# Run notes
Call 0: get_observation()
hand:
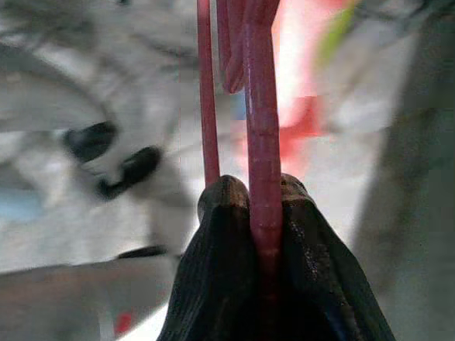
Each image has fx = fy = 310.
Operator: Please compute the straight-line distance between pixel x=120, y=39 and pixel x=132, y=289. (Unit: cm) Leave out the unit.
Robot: 81.0
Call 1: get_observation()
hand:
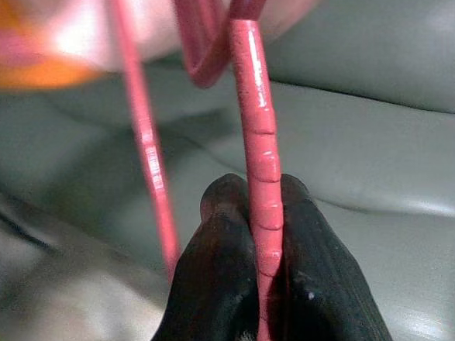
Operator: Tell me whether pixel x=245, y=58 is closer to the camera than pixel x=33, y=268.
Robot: Yes
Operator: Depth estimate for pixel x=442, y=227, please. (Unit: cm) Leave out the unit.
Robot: 46.6
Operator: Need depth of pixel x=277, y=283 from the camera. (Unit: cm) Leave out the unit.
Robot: 6.6
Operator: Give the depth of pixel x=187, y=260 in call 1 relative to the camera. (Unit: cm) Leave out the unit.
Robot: 6.3
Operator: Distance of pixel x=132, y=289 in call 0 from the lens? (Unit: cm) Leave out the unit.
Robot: 30.6
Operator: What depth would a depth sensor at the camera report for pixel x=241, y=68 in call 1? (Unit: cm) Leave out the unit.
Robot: 6.3
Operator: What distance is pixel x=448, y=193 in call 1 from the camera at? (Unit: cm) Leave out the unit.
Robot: 50.7
